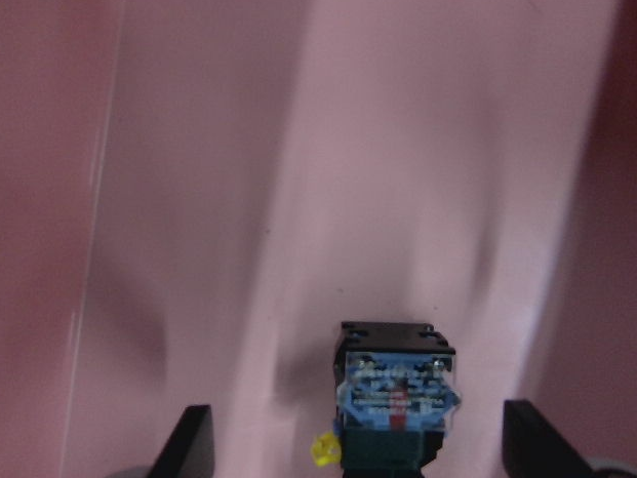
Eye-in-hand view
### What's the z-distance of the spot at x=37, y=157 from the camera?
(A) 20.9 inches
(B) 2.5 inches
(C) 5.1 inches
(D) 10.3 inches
(C) 5.1 inches

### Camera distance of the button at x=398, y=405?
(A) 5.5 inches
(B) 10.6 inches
(A) 5.5 inches

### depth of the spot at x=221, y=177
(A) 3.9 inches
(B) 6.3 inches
(B) 6.3 inches

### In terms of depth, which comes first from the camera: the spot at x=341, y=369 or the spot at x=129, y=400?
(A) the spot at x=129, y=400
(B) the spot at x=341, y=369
(B) the spot at x=341, y=369

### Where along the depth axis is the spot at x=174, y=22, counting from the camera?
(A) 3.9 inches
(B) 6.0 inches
(B) 6.0 inches

